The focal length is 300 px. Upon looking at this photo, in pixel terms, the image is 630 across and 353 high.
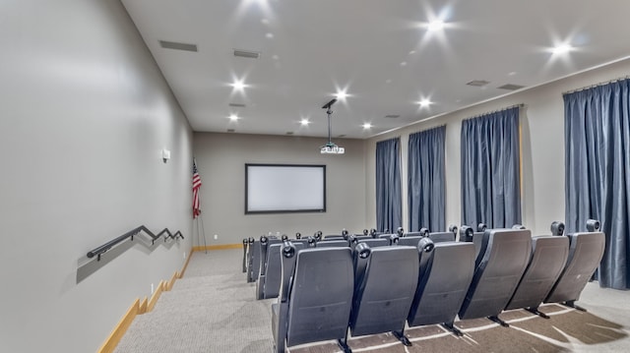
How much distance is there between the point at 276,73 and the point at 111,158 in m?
2.52

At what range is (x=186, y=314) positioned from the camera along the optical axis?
3377 mm

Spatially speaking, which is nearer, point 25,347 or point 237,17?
point 25,347

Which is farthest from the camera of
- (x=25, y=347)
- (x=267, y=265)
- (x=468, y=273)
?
(x=267, y=265)

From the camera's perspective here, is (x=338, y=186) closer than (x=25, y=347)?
No

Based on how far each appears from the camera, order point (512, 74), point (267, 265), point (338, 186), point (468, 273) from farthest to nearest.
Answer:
1. point (338, 186)
2. point (512, 74)
3. point (267, 265)
4. point (468, 273)

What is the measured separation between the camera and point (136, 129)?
3.10 metres

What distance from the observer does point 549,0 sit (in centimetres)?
265

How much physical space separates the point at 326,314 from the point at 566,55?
427 cm

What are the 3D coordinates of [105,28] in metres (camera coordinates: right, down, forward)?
(-1.63, -1.16, 2.37)

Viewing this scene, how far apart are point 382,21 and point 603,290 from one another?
4.41 m

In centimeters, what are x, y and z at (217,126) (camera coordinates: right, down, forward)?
(-258, -132, 799)

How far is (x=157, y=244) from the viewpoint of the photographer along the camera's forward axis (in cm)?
397

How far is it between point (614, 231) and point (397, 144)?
16.7 ft

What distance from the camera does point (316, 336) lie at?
238 centimetres

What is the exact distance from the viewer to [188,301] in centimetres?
383

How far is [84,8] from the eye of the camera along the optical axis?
79.4 inches

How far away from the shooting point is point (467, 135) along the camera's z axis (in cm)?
623

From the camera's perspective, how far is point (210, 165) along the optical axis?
870 centimetres

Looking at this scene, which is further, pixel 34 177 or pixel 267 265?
pixel 267 265

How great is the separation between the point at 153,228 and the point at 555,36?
16.8 feet

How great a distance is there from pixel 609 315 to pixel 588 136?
8.19 ft

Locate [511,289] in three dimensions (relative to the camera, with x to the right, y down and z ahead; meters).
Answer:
(1.86, 1.07, 2.87)
